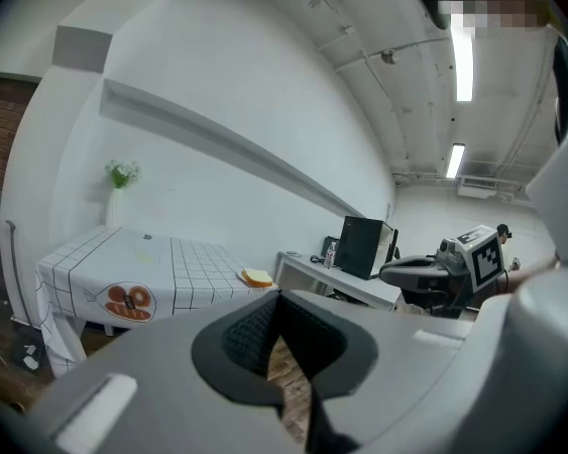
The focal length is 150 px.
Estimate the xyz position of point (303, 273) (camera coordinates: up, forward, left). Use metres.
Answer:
(-0.536, 1.695, -0.218)

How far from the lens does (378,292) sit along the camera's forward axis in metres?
0.873

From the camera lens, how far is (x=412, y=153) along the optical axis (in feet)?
8.584

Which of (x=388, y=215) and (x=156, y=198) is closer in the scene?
(x=156, y=198)

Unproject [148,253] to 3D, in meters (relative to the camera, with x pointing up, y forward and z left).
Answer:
(-0.115, 0.492, 0.543)

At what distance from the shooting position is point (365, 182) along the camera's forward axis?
218.3 centimetres

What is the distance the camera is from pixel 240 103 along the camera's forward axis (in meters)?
0.765

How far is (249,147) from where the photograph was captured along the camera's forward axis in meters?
0.970

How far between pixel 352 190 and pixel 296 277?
4.338 feet

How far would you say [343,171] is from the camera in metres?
1.666

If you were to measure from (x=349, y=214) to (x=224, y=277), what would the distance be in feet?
6.903

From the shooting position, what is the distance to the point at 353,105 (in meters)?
1.688

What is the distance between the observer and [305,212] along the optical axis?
5.048 ft

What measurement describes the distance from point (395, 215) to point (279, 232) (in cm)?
419.9

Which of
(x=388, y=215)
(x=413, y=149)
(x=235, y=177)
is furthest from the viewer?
(x=388, y=215)

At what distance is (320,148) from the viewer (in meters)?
1.329

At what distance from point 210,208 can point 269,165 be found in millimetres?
570

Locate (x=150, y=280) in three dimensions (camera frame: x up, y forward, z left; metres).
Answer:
(-0.160, 0.343, 0.379)

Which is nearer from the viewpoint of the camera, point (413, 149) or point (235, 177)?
point (235, 177)

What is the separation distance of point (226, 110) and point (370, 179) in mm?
2432

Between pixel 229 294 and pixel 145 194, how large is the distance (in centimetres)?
74.0

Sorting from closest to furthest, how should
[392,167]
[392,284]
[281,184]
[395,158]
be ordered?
[392,284] < [281,184] < [395,158] < [392,167]

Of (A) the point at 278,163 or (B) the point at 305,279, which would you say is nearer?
(A) the point at 278,163
